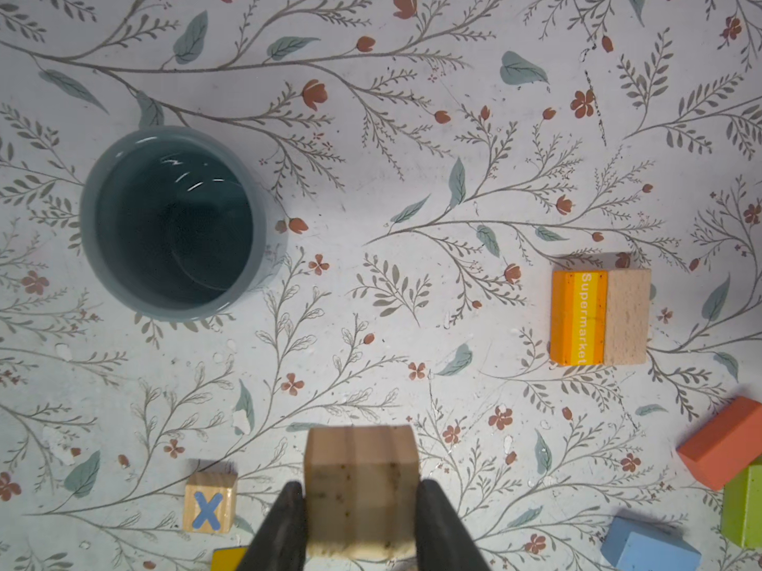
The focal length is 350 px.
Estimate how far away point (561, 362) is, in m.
0.233
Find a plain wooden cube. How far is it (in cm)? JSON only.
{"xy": [360, 463], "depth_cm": 8.9}
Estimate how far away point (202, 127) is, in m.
0.214
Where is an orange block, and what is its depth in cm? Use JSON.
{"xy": [739, 432], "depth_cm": 24.4}
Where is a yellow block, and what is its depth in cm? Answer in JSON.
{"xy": [579, 287], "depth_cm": 22.5}
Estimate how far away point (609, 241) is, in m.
0.239
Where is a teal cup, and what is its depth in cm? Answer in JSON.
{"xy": [176, 233], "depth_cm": 21.1}
